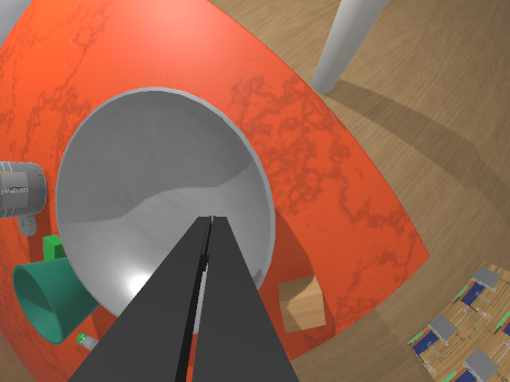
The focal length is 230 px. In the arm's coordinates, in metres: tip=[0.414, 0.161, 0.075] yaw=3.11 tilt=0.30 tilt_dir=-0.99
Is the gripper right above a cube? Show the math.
Cube: at (301, 304)
Spot straight below the gripper: (232, 207)
Gap right in the image ≈ 0.059 m
Gap up in the image ≈ -0.076 m
Image right, in the arm's axes = (cos(yaw), sin(yaw)) = (cos(3.11), sin(3.11)) = (-1.000, 0.032)
Image up, in the arm's axes = (-sin(yaw), cos(yaw)) = (-0.032, -1.000)
Move = gap right × image right + gap up × image up = 0.059 × (-1.000, 0.032) + (-0.076) × (-0.032, -1.000) = (-0.057, 0.078) m
New position = tip + move = (0.414, 0.161) + (-0.057, 0.078) = (0.357, 0.239) m
Length of the move = √((-0.057)² + 0.078²) = 0.097 m
Lined up (within 0.02 m)? 0.097 ≥ 0.02, so no
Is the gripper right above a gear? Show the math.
Gear: at (27, 224)
Spot straight below the gripper: (232, 207)
Gap right in the image ≈ -0.306 m
Gap up in the image ≈ -0.048 m
Image right, in the arm's axes = (cos(yaw), sin(yaw)) = (cos(3.11), sin(3.11)) = (-1.000, 0.032)
Image up, in the arm's axes = (-sin(yaw), cos(yaw)) = (-0.032, -1.000)
Move = gap right × image right + gap up × image up = -0.306 × (-1.000, 0.032) + (-0.048) × (-0.032, -1.000) = (0.308, 0.038) m
New position = tip + move = (0.414, 0.161) + (0.308, 0.038) = (0.722, 0.199) m
Length of the move = √(0.308² + 0.038²) = 0.310 m
Lined up (within 0.02 m)? 0.310 ≥ 0.02, so no
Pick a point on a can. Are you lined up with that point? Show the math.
Can: at (4, 189)
Spot straight below the gripper: (232, 207)
Gap right in the image ≈ -0.257 m
Gap up in the image ≈ 0.009 m
Image right, in the arm's axes = (cos(yaw), sin(yaw)) = (cos(3.11), sin(3.11)) = (-1.000, 0.032)
Image up, in the arm's axes = (-sin(yaw), cos(yaw)) = (-0.032, -1.000)
Move = gap right × image right + gap up × image up = -0.257 × (-1.000, 0.032) + 0.009 × (-0.032, -1.000) = (0.257, -0.017) m
New position = tip + move = (0.414, 0.161) + (0.257, -0.017) = (0.671, 0.144) m
Length of the move = √(0.257² + (-0.017)²) = 0.258 m
Lined up (within 0.02 m)? 0.258 ≥ 0.02, so no
